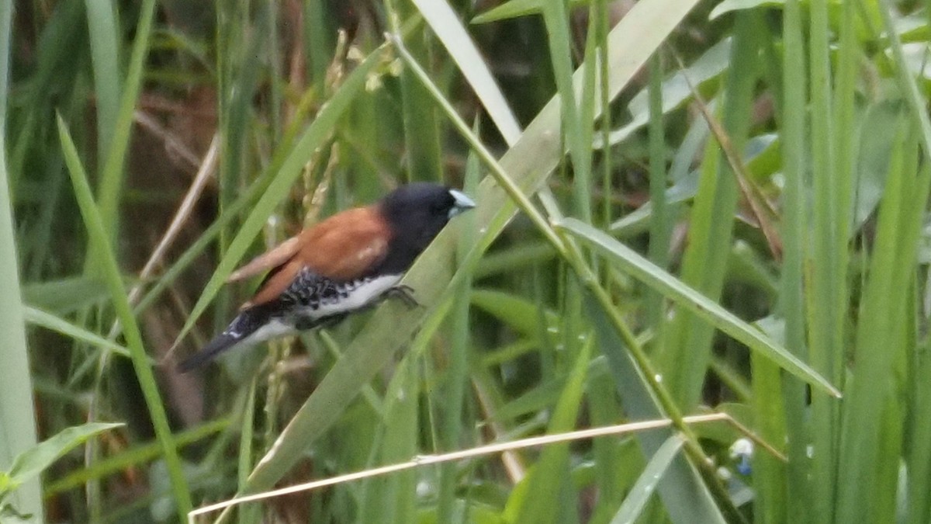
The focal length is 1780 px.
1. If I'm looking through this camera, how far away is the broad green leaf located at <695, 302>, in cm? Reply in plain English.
The distance between the lens and the broad green leaf located at <695, 302> is 48.0 cm.
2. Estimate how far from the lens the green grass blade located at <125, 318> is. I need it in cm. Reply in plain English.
From where the picture was taken, the green grass blade located at <125, 318> is about 53.5 cm away.
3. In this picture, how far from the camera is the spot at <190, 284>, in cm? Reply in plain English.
The estimated depth of the spot at <190, 284> from the camera is 78.3 cm.
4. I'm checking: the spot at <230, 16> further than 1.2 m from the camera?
Nope.
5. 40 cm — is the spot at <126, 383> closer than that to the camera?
Nope.
